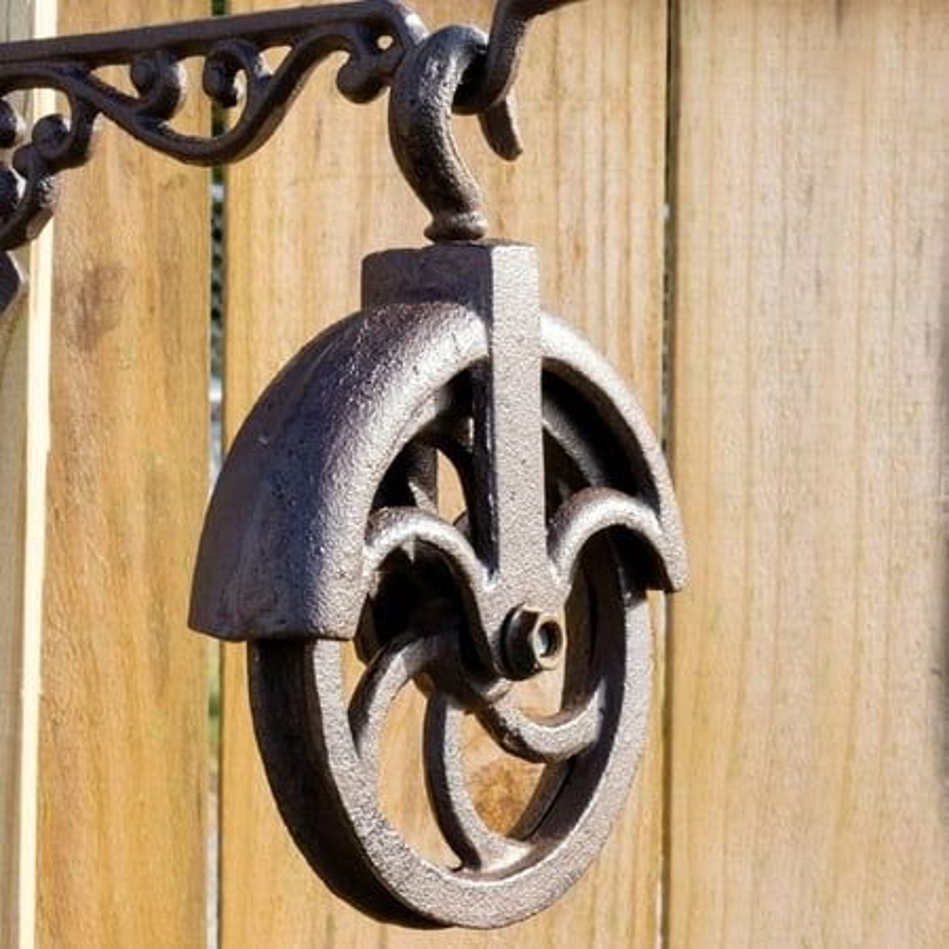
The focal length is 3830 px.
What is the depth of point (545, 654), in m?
1.39
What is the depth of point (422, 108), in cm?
140.4
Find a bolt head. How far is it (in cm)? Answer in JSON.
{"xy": [532, 644], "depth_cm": 138.7}
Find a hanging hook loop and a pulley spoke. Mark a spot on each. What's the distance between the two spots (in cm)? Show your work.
Hanging hook loop: at (435, 136), depth: about 140.7 cm
Pulley spoke: at (456, 793), depth: about 141.9 cm
Offset in the image plane: about 24.3 cm
Depth offset = 141.9 - 140.7 = 1.2 cm
Total distance = sqrt(offset in the image plane^2 + depth offset^2) = sqrt(24.3^2 + 1.2^2) = 24.3 cm
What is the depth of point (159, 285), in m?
1.74
